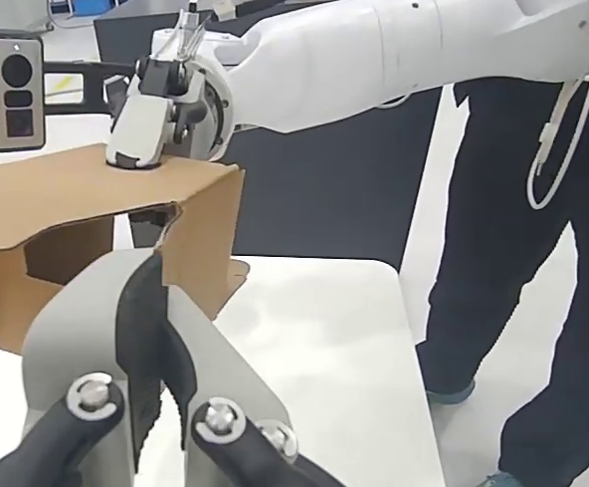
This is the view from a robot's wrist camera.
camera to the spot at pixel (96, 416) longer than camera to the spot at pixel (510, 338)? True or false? false
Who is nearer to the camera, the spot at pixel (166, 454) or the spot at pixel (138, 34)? spot at pixel (166, 454)
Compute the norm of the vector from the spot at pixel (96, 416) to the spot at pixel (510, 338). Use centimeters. 163.1
